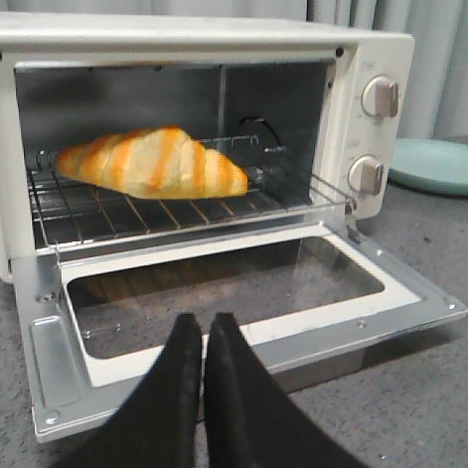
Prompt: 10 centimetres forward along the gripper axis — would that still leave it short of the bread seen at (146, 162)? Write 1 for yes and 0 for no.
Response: 1

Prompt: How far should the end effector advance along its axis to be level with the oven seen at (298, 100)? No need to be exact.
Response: 38 centimetres

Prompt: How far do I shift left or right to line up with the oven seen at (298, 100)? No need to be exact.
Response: 10 centimetres right

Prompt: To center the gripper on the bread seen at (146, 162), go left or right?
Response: left

